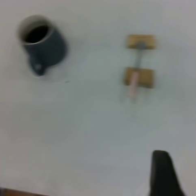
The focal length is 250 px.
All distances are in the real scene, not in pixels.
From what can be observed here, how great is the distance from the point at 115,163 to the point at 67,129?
0.401ft

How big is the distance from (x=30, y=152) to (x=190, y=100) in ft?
1.128

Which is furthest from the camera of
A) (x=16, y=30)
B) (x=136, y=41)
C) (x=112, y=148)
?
(x=16, y=30)

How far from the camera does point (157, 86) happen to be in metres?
0.526

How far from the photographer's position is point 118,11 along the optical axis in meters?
0.628

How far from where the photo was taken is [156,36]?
1.897ft

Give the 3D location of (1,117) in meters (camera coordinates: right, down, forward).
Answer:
(-0.212, 0.043, 0.556)

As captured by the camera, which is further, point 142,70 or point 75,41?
point 75,41

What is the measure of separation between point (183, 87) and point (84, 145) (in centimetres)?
23.9

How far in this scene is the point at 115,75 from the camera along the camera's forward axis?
554 mm

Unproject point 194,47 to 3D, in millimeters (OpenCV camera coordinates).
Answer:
(216, -114, 552)

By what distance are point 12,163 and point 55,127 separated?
108 millimetres

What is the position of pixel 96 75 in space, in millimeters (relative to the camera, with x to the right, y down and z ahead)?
(-2, -52, 562)

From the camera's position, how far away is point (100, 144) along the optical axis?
49.5cm

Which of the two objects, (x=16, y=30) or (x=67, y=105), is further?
(x=16, y=30)

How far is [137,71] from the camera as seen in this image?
1.690ft

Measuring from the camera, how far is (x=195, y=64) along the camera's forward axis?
53.4cm

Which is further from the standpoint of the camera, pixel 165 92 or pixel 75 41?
pixel 75 41

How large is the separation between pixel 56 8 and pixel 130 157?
43.1 centimetres

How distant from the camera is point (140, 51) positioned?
568mm

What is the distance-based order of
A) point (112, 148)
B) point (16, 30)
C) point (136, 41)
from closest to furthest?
point (112, 148) → point (136, 41) → point (16, 30)

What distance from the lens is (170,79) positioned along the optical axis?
528 mm

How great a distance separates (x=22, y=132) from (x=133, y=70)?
26.7cm
